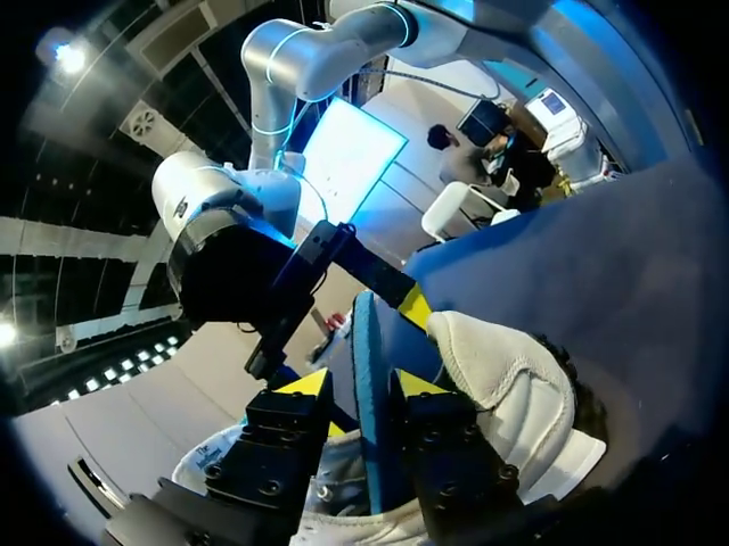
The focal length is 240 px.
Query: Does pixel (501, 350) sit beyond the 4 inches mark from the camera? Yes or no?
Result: no
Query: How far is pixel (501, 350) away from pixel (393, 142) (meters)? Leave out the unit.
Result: 1.722
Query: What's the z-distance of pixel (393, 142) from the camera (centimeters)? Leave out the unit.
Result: 148.5
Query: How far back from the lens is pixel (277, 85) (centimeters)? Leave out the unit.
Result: 28.1
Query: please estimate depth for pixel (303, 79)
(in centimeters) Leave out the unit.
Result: 25.5
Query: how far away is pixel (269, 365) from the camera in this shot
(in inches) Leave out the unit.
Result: 6.4
